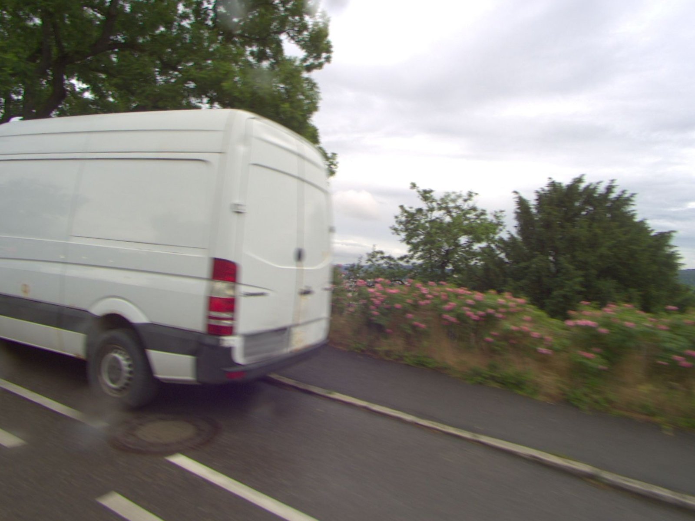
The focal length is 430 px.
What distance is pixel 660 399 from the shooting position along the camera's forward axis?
196 inches

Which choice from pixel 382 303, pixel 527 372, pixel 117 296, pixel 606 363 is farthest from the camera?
pixel 382 303

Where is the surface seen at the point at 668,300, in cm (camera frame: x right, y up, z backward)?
(992, -118, -1318)

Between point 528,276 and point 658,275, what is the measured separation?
3484 millimetres

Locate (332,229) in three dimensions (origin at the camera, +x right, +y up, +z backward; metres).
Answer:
(-0.17, 0.34, -4.90)

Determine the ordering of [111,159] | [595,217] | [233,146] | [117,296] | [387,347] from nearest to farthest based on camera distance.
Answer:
[233,146] < [117,296] < [111,159] < [387,347] < [595,217]

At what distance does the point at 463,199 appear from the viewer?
24475mm

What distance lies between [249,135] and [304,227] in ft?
3.34

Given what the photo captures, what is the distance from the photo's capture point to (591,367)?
203 inches

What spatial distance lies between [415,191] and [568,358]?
802 inches

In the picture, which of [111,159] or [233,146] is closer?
[233,146]

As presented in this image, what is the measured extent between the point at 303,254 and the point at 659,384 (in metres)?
4.54

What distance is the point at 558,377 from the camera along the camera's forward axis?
5.51 metres

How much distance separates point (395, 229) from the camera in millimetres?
27890

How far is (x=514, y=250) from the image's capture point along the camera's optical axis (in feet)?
42.9

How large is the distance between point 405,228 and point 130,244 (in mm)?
24337

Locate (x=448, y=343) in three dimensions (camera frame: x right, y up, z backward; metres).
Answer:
(1.60, -1.27, -6.75)

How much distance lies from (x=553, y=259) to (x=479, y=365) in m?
9.85

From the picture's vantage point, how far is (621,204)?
1278 cm

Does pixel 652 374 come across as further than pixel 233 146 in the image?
Yes

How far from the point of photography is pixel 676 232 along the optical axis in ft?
42.4

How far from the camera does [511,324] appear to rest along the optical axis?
6.07m
